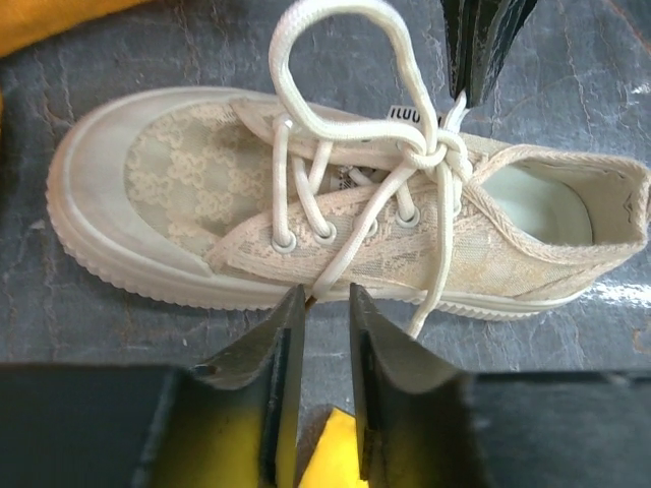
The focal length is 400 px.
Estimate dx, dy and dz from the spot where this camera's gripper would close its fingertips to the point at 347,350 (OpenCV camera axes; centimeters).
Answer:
(1.0, 3.4, 5.1)

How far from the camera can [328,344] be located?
199 mm

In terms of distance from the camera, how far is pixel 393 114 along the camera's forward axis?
6.54 inches

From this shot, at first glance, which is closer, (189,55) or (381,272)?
(381,272)

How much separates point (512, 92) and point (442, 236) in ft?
0.568

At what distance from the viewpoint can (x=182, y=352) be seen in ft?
0.599

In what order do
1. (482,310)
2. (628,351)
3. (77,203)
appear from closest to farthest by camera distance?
(77,203), (482,310), (628,351)

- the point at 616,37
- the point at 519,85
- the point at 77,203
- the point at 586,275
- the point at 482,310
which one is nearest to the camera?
the point at 77,203

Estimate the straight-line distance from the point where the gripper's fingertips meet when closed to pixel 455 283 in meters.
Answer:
0.051

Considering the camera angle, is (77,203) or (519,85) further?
(519,85)

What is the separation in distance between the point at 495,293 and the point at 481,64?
89mm

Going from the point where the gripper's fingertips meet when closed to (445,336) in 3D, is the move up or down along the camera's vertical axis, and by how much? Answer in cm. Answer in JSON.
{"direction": "down", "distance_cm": 3.0}

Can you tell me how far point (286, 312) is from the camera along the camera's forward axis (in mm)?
114

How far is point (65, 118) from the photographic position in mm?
192

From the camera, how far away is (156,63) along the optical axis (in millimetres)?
208

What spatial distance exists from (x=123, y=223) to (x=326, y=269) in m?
0.074

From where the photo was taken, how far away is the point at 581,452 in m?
0.030

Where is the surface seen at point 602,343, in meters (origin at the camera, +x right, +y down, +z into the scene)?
(0.162, 0.058, 0.236)

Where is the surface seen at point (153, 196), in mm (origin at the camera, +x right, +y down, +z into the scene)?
(-66, -18, 147)

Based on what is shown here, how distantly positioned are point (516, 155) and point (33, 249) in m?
0.212

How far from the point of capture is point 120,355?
0.579ft

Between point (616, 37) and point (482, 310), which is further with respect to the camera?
point (616, 37)

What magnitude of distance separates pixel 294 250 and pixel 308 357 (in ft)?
0.230

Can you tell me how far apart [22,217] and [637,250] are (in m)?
0.256

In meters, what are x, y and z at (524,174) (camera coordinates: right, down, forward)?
(0.093, -0.034, 0.192)

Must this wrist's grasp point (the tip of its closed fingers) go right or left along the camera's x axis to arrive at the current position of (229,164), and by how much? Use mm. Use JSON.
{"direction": "left", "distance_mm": 42}

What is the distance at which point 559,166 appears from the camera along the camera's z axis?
17.2cm
